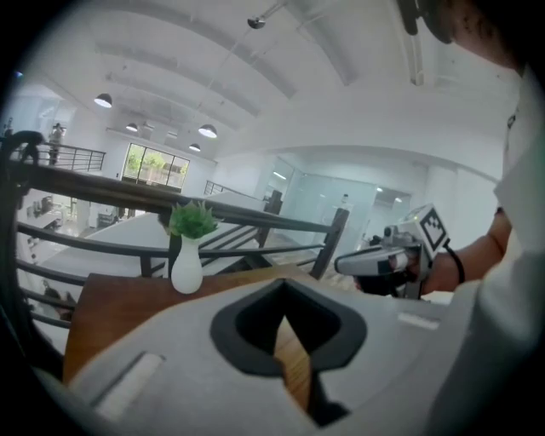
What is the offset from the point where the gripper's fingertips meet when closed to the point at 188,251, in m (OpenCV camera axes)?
(-0.281, 0.057, 0.222)

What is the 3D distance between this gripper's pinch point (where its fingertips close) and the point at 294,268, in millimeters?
755

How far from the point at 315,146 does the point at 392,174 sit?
7.532ft

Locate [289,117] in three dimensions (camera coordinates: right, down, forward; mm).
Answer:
(231, -2179, 2480)

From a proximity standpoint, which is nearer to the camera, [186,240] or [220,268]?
[186,240]

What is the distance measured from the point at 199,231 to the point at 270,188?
3778 millimetres

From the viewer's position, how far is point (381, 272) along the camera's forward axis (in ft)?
0.492

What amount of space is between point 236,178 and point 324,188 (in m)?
2.948

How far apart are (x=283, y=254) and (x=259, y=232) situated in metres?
0.801

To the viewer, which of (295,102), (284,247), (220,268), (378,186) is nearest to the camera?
(284,247)

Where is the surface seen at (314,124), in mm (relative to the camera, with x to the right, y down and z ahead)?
(630, -1628, 1999)

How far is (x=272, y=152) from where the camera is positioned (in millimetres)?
2979

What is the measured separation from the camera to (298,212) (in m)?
4.400

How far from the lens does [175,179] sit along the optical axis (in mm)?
5031

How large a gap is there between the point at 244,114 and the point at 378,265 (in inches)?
194.48

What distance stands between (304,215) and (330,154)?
2.165 meters

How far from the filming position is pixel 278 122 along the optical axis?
2.721 m

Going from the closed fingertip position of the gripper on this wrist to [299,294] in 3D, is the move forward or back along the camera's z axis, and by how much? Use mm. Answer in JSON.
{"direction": "back", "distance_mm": 25}

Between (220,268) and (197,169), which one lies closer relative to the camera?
(220,268)

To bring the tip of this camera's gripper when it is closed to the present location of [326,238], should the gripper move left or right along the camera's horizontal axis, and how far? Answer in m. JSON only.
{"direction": "right", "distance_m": 0.557}

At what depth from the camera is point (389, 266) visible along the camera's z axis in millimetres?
147

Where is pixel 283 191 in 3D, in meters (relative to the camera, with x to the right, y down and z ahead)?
(0.152, -0.817, 4.349)

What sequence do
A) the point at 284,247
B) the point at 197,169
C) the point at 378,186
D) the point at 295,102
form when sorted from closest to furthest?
the point at 284,247 → the point at 295,102 → the point at 378,186 → the point at 197,169

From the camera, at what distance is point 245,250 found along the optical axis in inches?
27.59

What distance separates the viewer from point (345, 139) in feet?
5.228

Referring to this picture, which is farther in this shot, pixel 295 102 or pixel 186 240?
pixel 295 102

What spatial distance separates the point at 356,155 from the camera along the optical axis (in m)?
3.174
